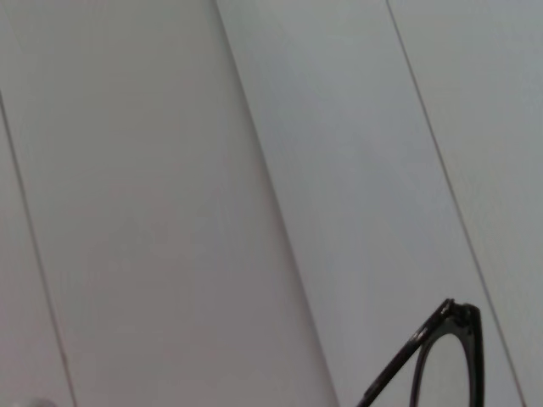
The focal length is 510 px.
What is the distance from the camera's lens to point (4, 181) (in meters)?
0.604

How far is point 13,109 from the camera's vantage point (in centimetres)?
60.6

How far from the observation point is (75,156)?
0.615 m

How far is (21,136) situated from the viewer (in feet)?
1.990

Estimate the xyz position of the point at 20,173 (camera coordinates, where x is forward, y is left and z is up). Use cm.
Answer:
(60.6, 30.0, 3.7)

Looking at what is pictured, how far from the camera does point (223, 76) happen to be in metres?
0.654

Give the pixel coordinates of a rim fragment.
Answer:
[442,351]

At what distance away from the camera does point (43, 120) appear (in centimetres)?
61.0

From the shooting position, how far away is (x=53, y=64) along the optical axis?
0.613 metres

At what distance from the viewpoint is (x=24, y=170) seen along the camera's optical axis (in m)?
0.607
